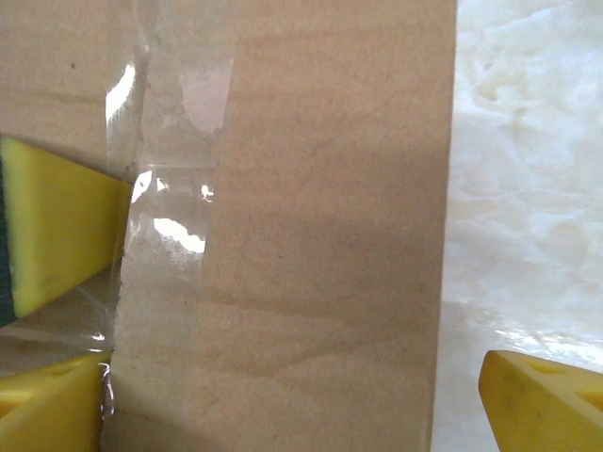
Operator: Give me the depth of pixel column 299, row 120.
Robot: 3.3 in
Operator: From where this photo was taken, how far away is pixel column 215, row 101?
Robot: 3.5 in
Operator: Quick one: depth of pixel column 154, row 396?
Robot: 3.2 in
